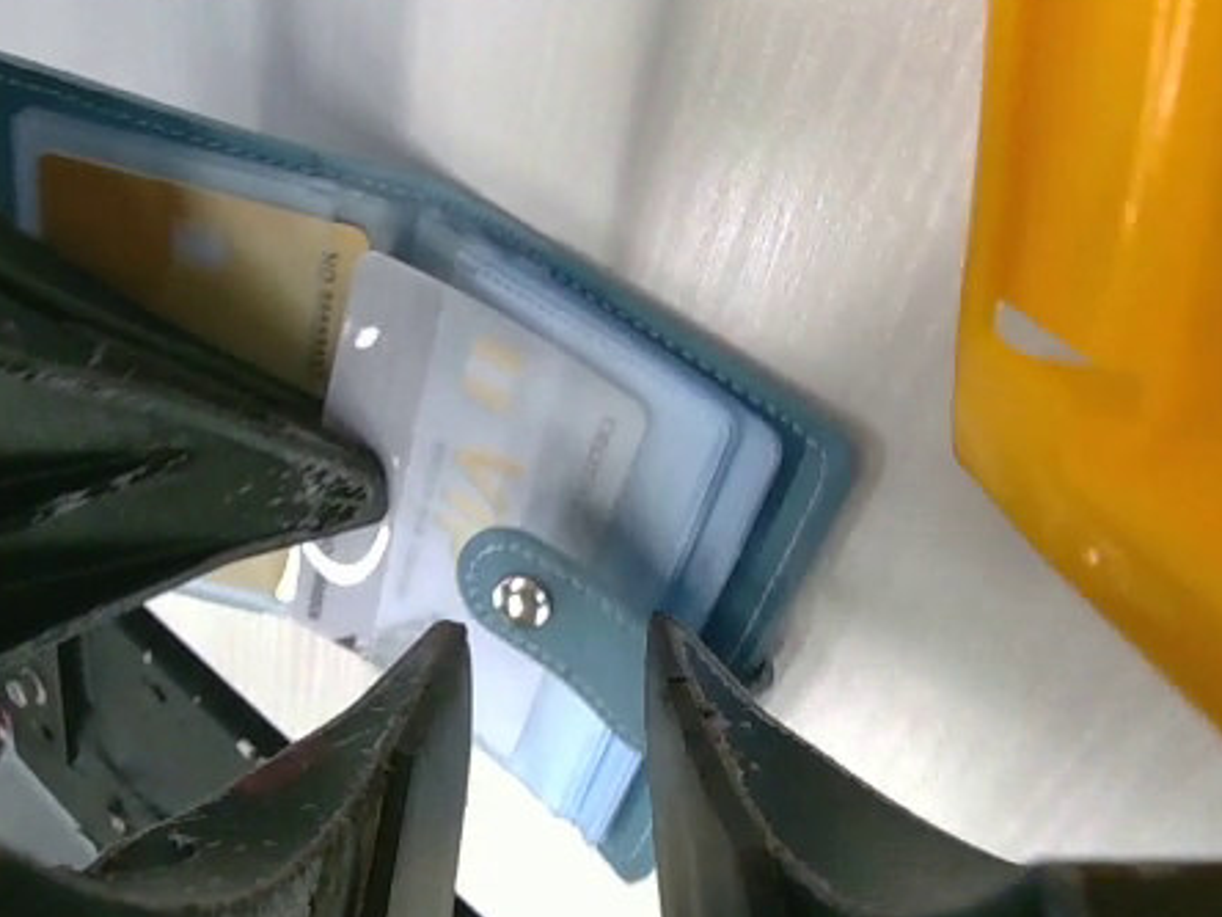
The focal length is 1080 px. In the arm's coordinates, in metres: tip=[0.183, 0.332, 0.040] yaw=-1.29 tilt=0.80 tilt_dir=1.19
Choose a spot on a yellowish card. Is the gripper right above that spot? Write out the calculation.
Yellowish card: pixel (246, 273)
Spot straight below the gripper: (658, 579)
Offset right in the image: about -0.072 m
Offset up in the image: about 0.039 m
Image right, in the arm's axes = (cos(yaw), sin(yaw)) = (cos(-1.29), sin(-1.29)) = (0.277, -0.961)
Image up, in the arm's axes = (-sin(yaw), cos(yaw)) = (0.961, 0.277)
Move = offset right * image right + offset up * image up = -0.072 * (0.277, -0.961) + 0.039 * (0.961, 0.277) = (0.018, 0.080) m
Goal = tip + move = (0.183, 0.332) + (0.018, 0.080) = (0.201, 0.412) m
Distance to move = sqrt(0.018^2 + 0.080^2) = 0.082 m
Lined up (within 0.02 m)? 0.082 >= 0.02, so no
